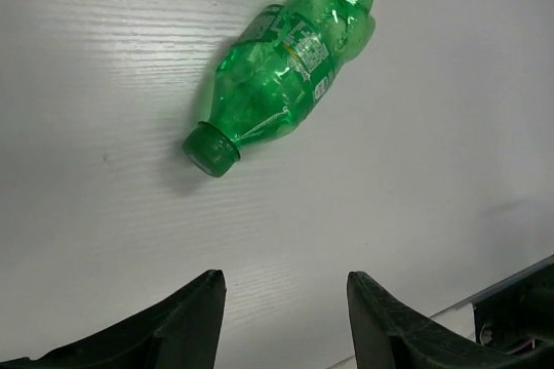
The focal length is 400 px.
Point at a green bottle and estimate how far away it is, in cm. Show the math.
Position in the image: (284, 62)
Edge pixels: (240, 37), (317, 102)
Size in the image = √((317 − 240)² + (102 − 37)²) = 101 px
Actual size ≈ 5.9 cm
Distance = focal length × actual size ÷ size in the image = 400 × 5.9 ÷ 101 = 23.4 cm
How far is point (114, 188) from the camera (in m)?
0.23
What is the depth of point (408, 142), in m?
0.37
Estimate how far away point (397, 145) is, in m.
0.36
